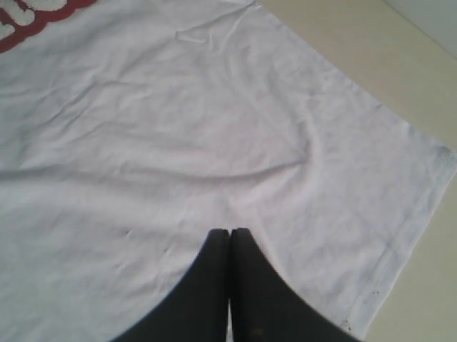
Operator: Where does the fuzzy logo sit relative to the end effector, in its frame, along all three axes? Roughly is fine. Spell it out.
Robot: left: eighteen centimetres, up: eight centimetres, forward: twenty-four centimetres
